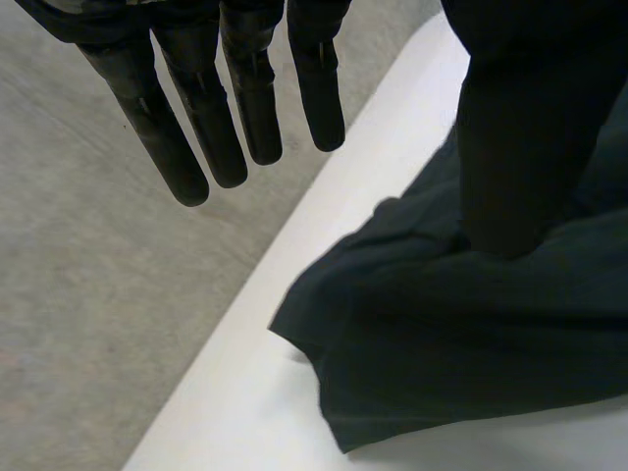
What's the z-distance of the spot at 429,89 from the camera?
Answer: 58.3 centimetres
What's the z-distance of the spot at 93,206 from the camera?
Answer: 50.2 centimetres
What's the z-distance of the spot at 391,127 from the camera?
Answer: 59.4 centimetres
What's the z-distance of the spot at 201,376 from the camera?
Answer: 49.0 centimetres
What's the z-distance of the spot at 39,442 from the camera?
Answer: 44.6 centimetres
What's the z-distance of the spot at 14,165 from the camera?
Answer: 46.3 centimetres
